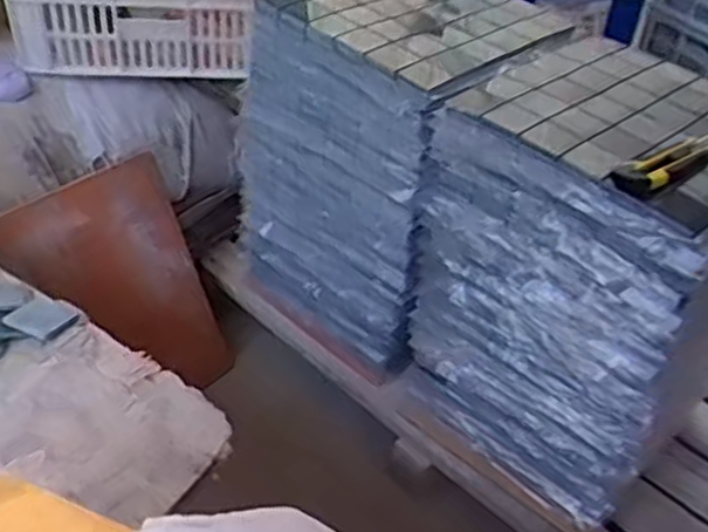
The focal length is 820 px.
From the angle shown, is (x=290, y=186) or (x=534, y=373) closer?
(x=534, y=373)

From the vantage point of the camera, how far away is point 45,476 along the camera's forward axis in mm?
649

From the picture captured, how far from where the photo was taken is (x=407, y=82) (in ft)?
3.584

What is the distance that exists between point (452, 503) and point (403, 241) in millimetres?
387

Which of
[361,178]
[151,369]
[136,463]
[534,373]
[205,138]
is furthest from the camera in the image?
[205,138]

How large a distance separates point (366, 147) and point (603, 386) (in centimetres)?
47.0

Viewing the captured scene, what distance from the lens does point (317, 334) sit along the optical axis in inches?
55.88

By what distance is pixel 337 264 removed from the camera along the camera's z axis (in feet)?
4.297

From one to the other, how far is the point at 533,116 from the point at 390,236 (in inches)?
11.14

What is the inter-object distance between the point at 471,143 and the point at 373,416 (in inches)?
20.69

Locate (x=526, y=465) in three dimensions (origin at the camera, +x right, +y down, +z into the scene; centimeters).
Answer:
(23.8, 27.6, 112.5)

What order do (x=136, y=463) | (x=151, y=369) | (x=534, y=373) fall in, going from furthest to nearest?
1. (x=534, y=373)
2. (x=151, y=369)
3. (x=136, y=463)

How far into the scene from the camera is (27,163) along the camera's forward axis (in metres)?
1.201

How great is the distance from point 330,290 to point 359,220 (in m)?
0.164

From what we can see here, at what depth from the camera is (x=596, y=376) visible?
0.939 metres

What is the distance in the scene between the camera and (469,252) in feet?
3.461

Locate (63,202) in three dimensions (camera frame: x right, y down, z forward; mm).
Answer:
(-407, -89, 1155)

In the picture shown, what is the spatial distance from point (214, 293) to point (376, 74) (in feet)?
1.882

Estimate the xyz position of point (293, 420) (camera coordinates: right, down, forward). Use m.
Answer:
(-0.094, 0.239, 1.269)

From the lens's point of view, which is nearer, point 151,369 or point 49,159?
point 151,369

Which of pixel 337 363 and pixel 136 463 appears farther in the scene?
pixel 337 363

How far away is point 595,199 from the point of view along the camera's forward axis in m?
0.853

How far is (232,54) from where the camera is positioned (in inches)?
54.91
